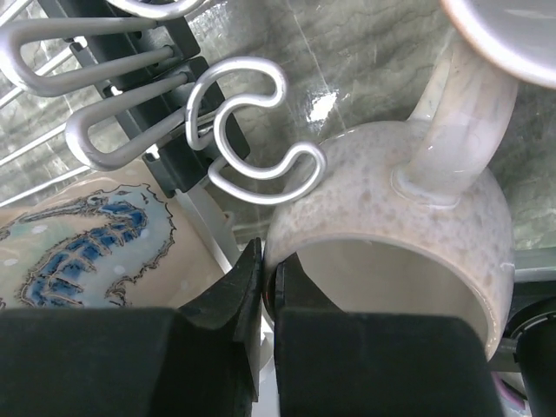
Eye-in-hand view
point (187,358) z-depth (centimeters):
4.0
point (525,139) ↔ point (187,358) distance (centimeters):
16.7
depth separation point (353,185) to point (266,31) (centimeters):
4.9
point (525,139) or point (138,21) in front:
point (138,21)
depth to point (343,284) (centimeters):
15.9
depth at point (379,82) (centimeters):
15.5
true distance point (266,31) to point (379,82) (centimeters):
5.7
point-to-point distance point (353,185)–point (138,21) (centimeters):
8.6
